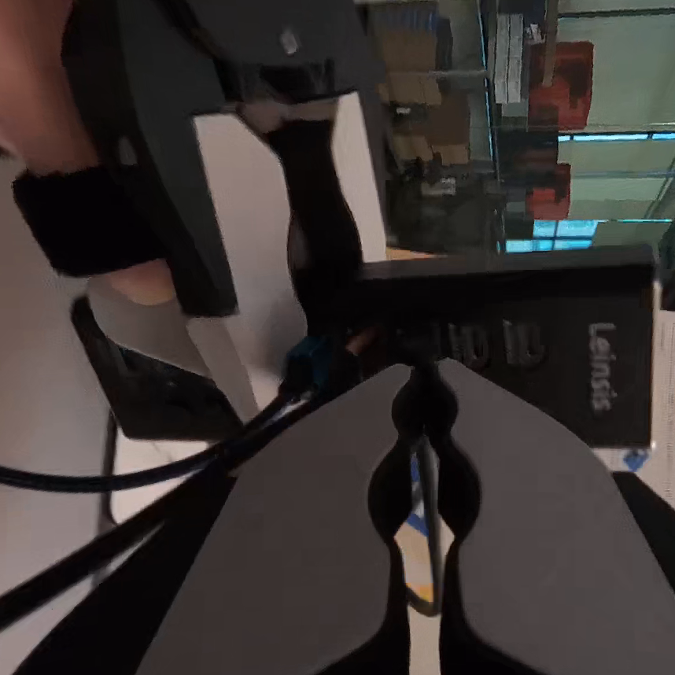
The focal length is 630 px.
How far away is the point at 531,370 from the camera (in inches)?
5.96

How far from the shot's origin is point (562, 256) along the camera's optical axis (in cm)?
14.5

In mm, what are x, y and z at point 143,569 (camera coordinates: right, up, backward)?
(-24, -30, -83)

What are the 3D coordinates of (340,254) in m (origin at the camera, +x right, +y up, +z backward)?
(0.003, 0.022, -0.189)

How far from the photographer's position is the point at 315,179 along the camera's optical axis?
7.07 inches

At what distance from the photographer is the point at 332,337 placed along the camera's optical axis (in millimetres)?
166

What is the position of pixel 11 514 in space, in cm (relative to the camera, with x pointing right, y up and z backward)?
(-23.5, -13.6, -49.9)

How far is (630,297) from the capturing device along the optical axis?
13.6cm

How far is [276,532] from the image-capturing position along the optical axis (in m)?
0.086

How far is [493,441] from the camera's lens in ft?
0.325

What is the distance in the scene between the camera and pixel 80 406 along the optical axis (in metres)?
0.575

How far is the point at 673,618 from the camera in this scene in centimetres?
6.5
